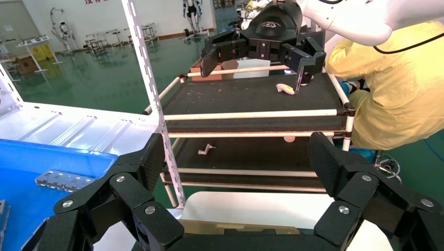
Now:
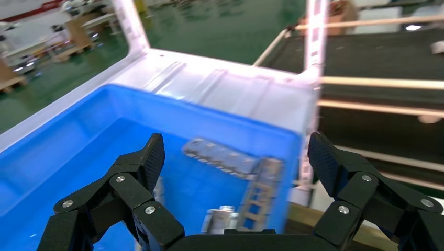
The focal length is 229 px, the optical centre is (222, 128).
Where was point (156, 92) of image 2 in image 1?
[23, 139]
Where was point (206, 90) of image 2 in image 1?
[74, 133]
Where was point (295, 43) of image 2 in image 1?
[187, 88]
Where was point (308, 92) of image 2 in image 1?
[155, 128]
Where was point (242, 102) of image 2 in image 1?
[102, 140]
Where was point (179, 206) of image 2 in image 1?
[21, 224]
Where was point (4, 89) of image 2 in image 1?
out of view
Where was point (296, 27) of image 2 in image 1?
[188, 75]
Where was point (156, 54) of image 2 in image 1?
[31, 106]
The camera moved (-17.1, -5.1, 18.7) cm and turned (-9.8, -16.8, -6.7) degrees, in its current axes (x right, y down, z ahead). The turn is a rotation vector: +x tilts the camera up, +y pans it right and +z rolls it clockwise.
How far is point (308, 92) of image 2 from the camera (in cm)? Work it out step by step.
Match in image 1: (155, 128)
Lens distortion: small
With the camera's turn undone = (155, 128) rotated by (9.8, 16.8, 6.7) degrees = (226, 85)
Disparity in x = 226 - 308 = -82 px
Pixels from centre = 226 - 222 = 4 px
Depth = (focal length * move right - pixels from centre * move ahead) / disparity = (229 * (-17.1) - 4 * 18.7) / (-82) = (-3915.9 - 74.8) / (-82) = -3990.7 / (-82) = 48.7 cm
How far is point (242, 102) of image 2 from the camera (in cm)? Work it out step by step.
Match in image 1: (102, 140)
Lens distortion: small
With the camera's turn undone = (102, 140) rotated by (9.8, 16.8, 6.7) degrees = (179, 92)
Disparity in x = 179 - 242 = -63 px
Pixels from centre = 179 - 222 = -43 px
Depth = (focal length * move right - pixels from centre * move ahead) / disparity = (229 * (-17.1) - (-43) * 18.7) / (-63) = (-3915.9 - (-804.1)) / (-63) = -3111.8 / (-63) = 49.4 cm
